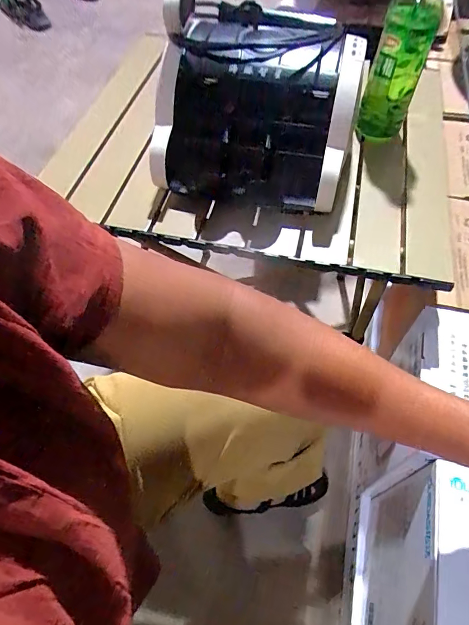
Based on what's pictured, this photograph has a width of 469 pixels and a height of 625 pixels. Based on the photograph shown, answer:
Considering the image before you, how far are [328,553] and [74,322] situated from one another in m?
0.76

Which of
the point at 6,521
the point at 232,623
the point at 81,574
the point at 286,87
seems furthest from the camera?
the point at 232,623

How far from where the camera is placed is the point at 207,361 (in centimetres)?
29.8

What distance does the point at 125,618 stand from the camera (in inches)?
10.88

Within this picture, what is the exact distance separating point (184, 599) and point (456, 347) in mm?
621

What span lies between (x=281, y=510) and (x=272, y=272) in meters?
0.49

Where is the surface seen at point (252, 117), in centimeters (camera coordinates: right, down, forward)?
(2.4, -23.9, 52.1)

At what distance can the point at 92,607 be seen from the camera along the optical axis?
24.1cm

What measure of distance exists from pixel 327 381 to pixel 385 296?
0.57 meters

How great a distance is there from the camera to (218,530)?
73.1 cm

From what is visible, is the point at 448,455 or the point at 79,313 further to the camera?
the point at 448,455

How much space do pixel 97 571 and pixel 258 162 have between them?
450 millimetres

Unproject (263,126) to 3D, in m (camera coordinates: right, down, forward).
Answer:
(0.038, -0.230, 0.524)

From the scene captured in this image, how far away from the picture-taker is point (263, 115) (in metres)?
0.52

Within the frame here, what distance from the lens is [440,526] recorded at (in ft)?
1.21

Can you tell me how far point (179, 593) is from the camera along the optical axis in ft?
2.24

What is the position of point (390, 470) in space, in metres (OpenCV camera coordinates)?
(0.197, 0.200, 0.484)

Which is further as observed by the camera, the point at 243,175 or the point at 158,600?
the point at 158,600

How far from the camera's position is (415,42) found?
48.7 cm

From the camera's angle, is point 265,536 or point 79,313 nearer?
point 79,313

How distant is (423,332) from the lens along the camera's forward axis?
1.685ft

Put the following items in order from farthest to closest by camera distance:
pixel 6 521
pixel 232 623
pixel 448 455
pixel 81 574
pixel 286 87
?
pixel 232 623 > pixel 286 87 > pixel 448 455 > pixel 81 574 > pixel 6 521
